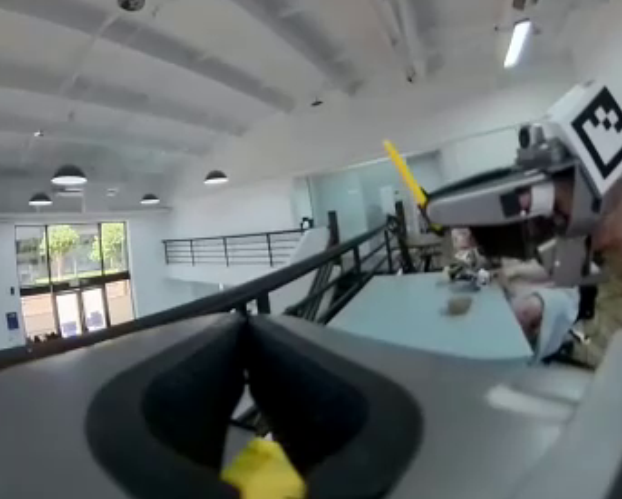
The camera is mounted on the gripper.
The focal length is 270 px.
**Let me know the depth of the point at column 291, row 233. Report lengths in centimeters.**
619.6 cm, roughly.

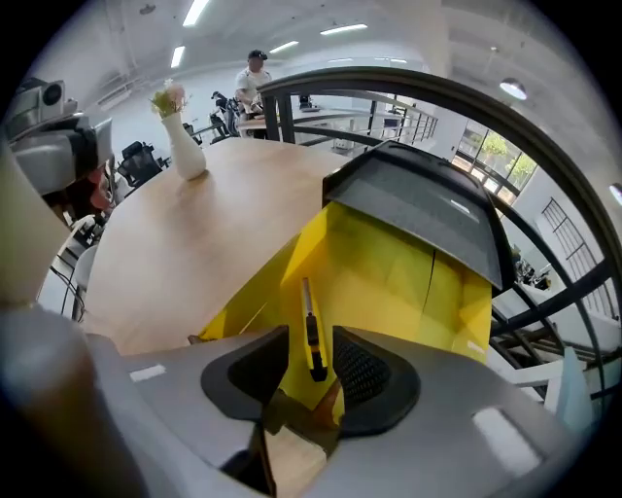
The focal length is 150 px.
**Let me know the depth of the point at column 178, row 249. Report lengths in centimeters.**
19.9 cm, roughly.

